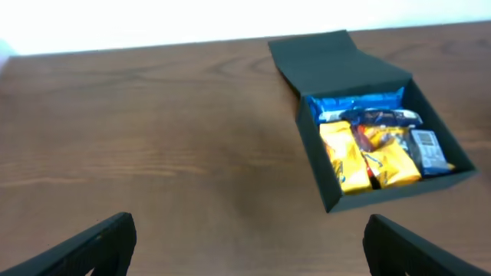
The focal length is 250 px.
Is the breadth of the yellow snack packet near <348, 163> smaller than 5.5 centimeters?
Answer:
yep
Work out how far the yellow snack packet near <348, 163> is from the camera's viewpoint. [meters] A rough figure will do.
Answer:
about 0.36 meters
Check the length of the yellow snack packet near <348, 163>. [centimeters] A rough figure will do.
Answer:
about 11 centimeters
